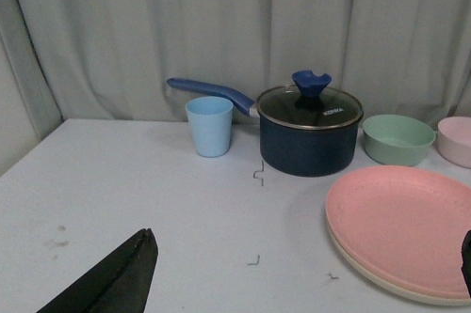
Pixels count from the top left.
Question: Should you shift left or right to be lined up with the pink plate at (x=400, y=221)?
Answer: right

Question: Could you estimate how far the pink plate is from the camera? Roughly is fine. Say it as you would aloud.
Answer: forty-eight centimetres

